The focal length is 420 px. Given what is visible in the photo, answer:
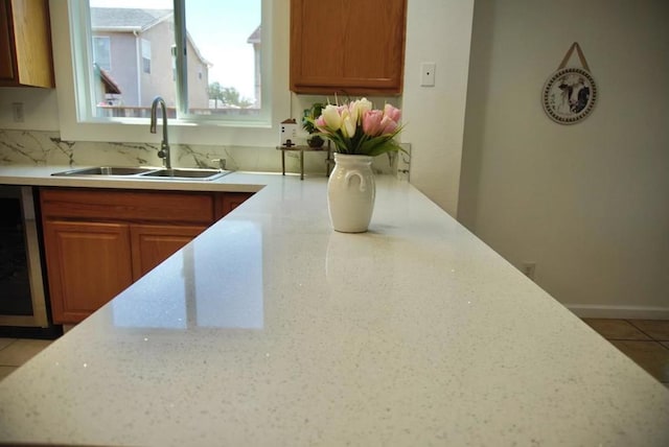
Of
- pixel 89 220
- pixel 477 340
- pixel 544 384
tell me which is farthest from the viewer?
pixel 89 220

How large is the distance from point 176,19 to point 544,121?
7.82 ft

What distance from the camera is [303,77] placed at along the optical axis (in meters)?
2.24

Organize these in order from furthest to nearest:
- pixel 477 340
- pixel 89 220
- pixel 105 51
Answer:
pixel 105 51 → pixel 89 220 → pixel 477 340

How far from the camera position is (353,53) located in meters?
2.19

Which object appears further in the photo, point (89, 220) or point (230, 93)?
point (230, 93)

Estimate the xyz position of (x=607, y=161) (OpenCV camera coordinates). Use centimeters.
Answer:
(174, -40, 268)

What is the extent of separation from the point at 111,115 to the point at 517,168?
268 centimetres

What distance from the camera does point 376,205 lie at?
1523mm

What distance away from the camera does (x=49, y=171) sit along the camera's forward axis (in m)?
2.31

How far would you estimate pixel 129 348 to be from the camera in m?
0.49

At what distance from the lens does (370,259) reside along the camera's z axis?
0.88 meters

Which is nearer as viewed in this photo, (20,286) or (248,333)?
(248,333)

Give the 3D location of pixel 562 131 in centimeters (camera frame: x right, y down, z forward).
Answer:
(144, -58, 265)

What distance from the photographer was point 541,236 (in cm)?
279

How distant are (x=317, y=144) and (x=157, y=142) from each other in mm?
1083

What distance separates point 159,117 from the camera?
2.70 metres

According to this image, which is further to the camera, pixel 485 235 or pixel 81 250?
pixel 485 235

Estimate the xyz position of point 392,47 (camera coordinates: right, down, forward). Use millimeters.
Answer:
(301, -915, 2186)

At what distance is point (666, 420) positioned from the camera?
38 centimetres

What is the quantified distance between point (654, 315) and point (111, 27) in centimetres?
404

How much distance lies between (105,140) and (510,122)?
2.56 m

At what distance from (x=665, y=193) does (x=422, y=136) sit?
1.72 metres
